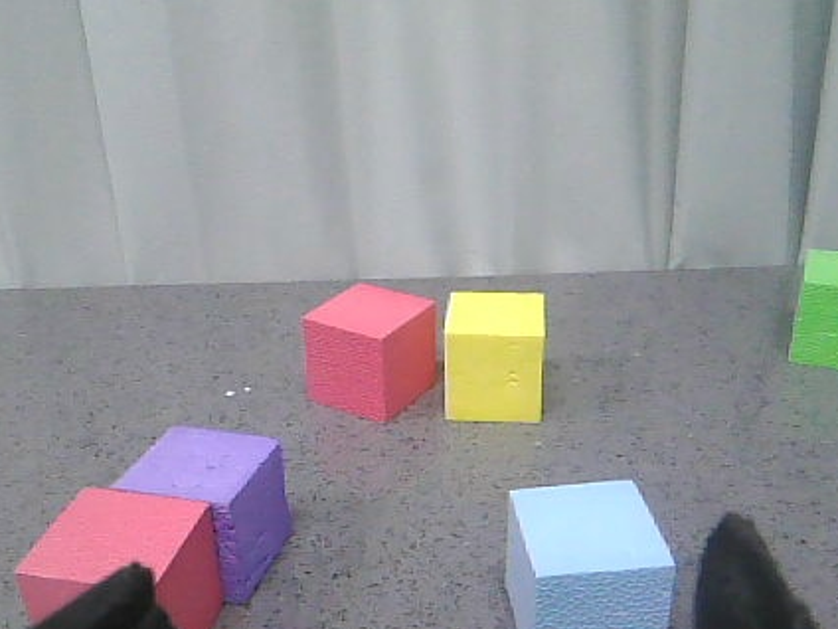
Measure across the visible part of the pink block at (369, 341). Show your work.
Actual span ≈ 8.8 cm
Edges: (369, 285), (369, 418)
Span in pixels = 418 - 285 = 133 px
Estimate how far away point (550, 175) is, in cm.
76.4
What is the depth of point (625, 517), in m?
0.425
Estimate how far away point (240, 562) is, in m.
0.454
